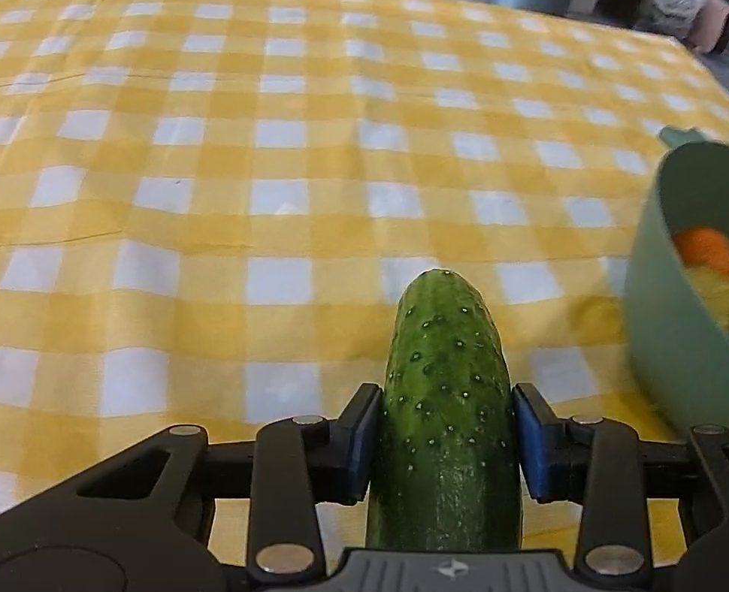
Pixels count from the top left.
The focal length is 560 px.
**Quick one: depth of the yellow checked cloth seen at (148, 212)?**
26.3 cm

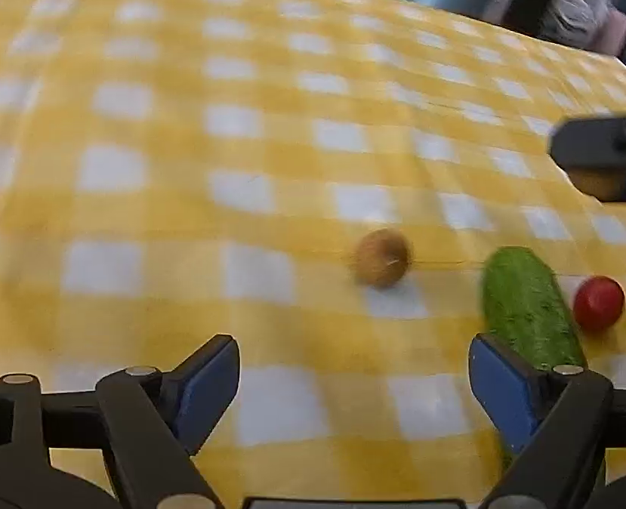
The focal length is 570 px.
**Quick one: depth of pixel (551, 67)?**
52.0 cm

